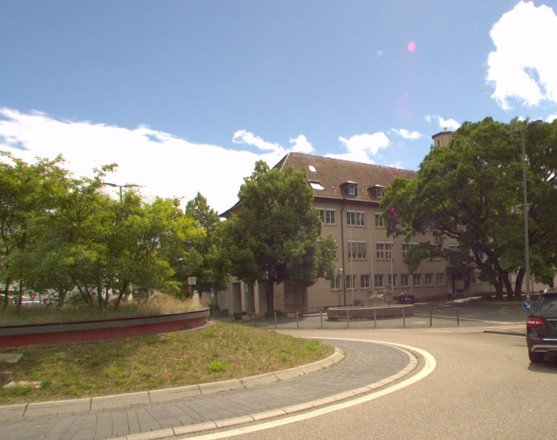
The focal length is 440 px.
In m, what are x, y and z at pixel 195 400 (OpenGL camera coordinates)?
(-1.29, -2.84, -7.15)

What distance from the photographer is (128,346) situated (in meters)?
9.22

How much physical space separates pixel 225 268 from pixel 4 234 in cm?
2124

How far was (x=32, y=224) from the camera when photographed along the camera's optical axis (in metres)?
11.2

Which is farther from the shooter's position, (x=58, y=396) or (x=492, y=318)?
(x=492, y=318)

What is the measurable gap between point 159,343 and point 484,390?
6.45 m

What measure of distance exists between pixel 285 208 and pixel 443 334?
1912 cm

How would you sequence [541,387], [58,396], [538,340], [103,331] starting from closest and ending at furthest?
1. [541,387]
2. [58,396]
3. [538,340]
4. [103,331]

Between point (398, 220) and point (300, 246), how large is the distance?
12921 millimetres

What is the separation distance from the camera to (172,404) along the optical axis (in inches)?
272

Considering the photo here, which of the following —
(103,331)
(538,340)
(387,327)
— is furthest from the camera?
(387,327)

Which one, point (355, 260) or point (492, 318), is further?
point (355, 260)

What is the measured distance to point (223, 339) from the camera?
10.5m

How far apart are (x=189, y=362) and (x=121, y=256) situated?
450 cm

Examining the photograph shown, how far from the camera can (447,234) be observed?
4376 centimetres

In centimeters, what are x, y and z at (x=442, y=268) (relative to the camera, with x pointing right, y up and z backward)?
(2065, -573, -5254)

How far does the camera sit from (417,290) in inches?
1988

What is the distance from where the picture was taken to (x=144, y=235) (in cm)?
1044

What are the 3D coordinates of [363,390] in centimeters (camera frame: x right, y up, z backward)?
(144, -286, -712)

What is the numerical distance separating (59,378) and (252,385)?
3039 millimetres

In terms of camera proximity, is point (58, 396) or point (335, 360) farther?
point (335, 360)

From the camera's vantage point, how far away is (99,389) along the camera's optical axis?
7586 millimetres

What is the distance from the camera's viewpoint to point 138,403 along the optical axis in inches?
279
